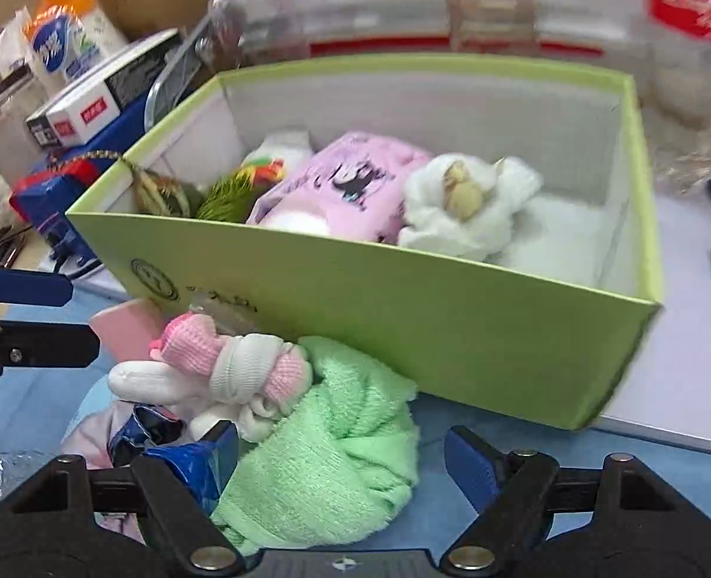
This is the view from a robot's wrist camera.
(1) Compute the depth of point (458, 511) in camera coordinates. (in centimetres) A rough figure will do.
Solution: 17
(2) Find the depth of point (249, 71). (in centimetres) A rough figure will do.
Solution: 28
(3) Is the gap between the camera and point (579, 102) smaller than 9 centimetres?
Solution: no
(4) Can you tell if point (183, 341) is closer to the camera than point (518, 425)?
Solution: yes
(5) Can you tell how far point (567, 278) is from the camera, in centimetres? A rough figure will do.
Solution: 22
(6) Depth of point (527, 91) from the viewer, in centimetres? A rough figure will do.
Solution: 21
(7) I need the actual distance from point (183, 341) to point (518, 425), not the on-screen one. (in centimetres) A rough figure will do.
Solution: 15
